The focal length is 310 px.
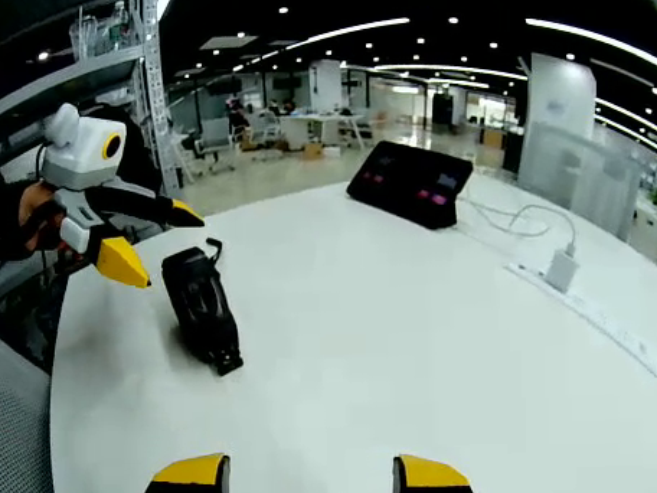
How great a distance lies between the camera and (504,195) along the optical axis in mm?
741

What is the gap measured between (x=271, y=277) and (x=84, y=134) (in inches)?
10.43

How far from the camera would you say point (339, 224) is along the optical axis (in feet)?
1.649

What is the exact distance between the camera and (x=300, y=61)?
502.2 centimetres

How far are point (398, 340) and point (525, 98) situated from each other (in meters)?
5.898

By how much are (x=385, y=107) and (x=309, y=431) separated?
587.1 cm

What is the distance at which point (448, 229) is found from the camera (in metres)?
0.491

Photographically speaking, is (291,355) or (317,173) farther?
(317,173)

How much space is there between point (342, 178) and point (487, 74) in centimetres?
414.8

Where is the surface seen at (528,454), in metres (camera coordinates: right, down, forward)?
(0.154, 0.143, 0.151)

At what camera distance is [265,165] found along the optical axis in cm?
385.2

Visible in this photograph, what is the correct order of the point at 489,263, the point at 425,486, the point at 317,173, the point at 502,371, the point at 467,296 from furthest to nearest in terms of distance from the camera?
the point at 317,173, the point at 489,263, the point at 467,296, the point at 502,371, the point at 425,486

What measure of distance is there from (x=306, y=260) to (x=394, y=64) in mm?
6122

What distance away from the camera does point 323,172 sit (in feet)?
11.114

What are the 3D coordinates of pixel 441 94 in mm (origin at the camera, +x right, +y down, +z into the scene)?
(2126, -2980, 5037)

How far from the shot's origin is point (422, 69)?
5.020 meters

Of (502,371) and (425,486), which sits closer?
(425,486)

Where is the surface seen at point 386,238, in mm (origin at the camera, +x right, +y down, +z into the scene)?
(87, -13, 455)

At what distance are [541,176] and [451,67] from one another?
535.4cm

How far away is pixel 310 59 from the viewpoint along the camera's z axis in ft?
16.427

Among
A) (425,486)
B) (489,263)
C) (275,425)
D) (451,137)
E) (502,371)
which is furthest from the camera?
(451,137)

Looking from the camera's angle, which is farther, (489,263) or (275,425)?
(489,263)

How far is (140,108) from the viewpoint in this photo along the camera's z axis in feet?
3.880
